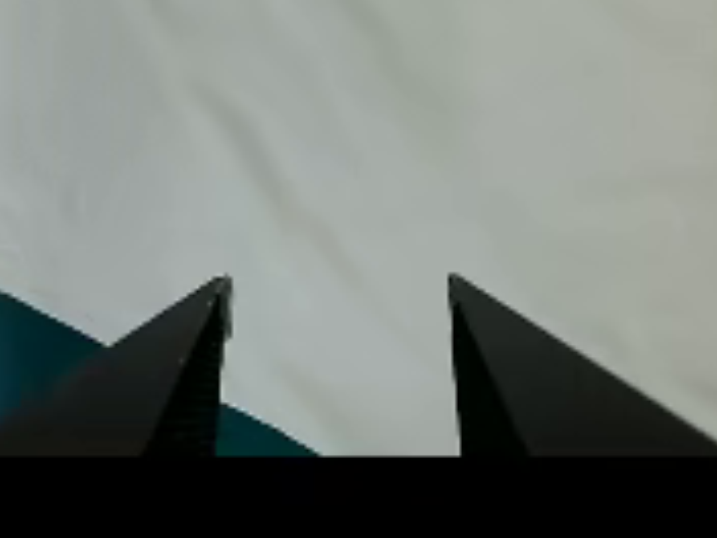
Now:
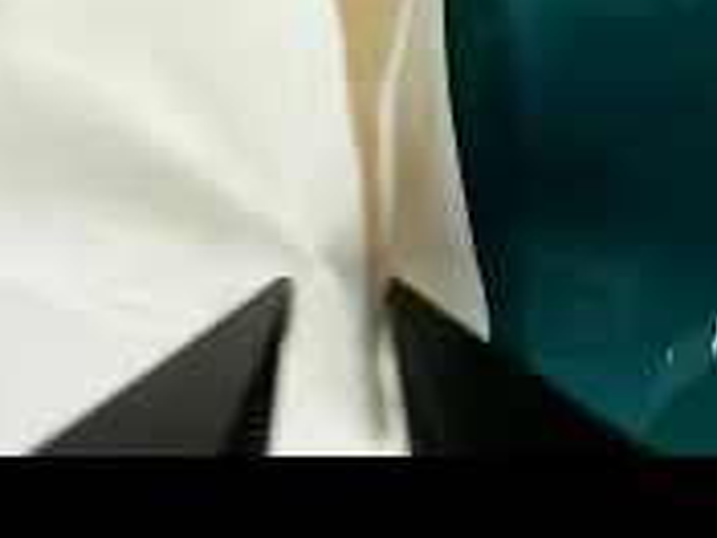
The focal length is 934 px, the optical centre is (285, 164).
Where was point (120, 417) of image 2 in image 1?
on the gripper
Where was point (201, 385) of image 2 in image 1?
on the gripper
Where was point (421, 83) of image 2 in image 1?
out of view
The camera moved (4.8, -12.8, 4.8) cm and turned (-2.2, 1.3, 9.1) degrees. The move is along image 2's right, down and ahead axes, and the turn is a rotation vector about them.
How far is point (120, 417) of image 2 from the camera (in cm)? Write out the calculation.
Match in image 1: it moves with the camera, so can't triangulate
Depth by eye ~ 11.2 cm
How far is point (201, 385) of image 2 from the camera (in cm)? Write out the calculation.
Match in image 1: it moves with the camera, so can't triangulate
Depth by eye ~ 12.1 cm
